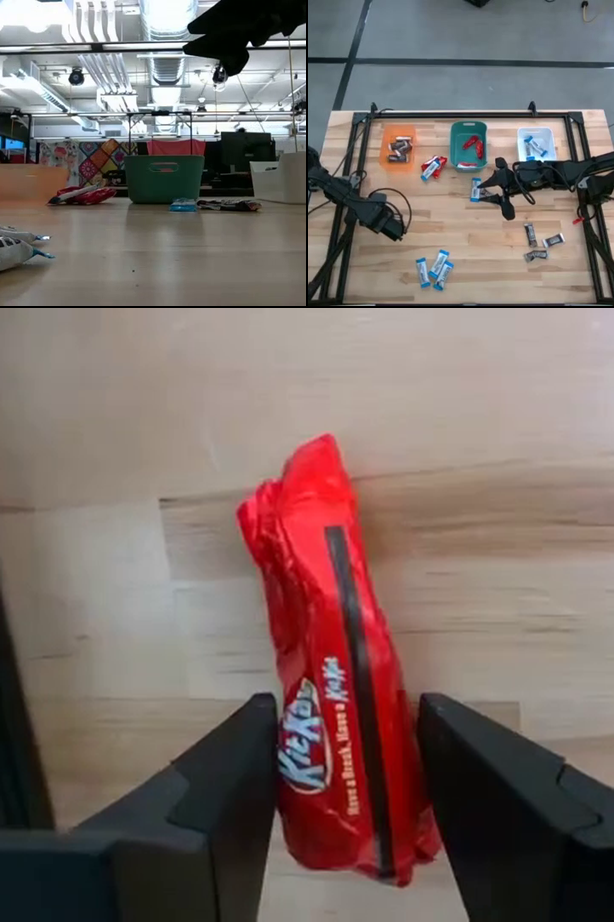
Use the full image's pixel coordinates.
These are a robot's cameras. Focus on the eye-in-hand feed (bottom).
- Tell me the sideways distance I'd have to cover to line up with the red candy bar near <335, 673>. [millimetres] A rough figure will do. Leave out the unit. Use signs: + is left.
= 5
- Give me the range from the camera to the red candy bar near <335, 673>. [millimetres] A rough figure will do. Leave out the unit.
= 87
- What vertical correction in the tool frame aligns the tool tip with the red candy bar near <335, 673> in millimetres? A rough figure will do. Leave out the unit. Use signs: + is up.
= 18
